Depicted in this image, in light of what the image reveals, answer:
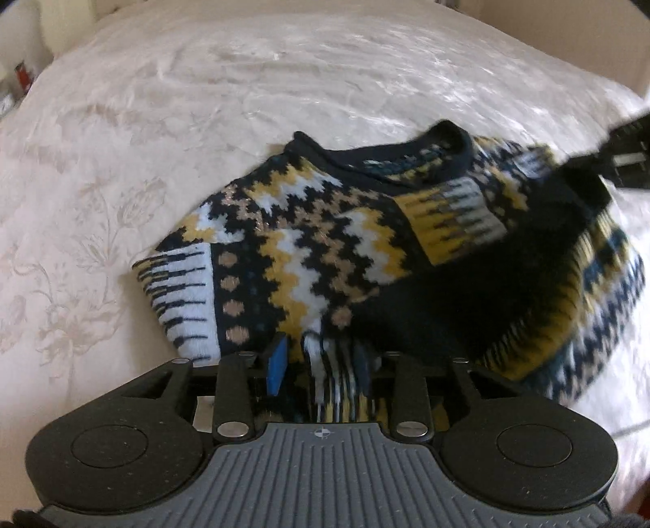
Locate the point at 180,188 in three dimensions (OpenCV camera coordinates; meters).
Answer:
(-0.120, -0.074, 0.229)

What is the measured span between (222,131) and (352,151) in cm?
13.6

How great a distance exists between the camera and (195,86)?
1.134 feet

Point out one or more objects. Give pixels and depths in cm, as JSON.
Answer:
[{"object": "cream bedspread", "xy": [203, 101], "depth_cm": 31.6}, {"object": "small knitted sweater", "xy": [325, 243], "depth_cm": 20.2}]

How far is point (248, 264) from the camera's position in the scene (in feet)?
0.62

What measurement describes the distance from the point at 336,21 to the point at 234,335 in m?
0.81

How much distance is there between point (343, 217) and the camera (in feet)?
0.71

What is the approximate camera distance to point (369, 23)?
58.4 cm

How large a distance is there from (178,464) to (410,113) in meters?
0.38

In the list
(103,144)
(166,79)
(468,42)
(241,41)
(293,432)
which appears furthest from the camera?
(468,42)

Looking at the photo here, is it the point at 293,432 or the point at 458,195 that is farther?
the point at 458,195

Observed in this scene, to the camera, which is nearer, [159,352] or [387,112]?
[159,352]

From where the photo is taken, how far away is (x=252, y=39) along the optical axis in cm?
47.1

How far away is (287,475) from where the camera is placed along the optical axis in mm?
49

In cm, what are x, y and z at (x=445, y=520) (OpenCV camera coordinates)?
(2.1, 4.1, 3.5)

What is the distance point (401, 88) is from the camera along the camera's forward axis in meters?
0.35

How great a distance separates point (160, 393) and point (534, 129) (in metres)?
0.52

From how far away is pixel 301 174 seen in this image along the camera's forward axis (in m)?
0.24
